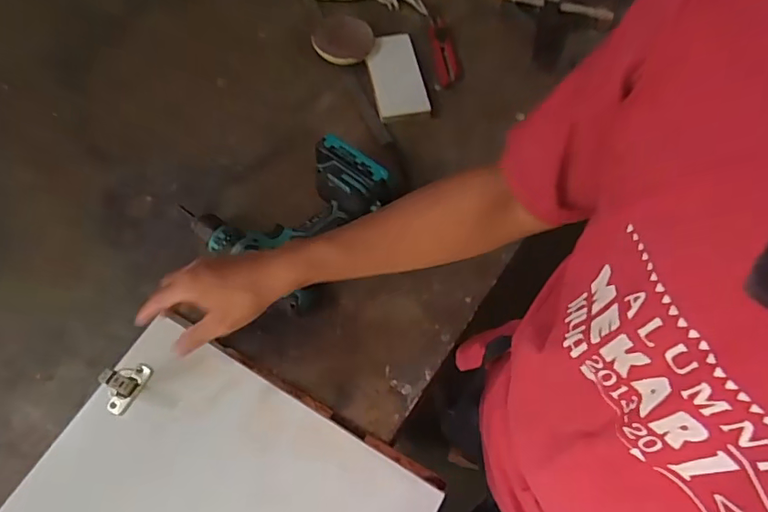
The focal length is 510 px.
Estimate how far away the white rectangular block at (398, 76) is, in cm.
78.6
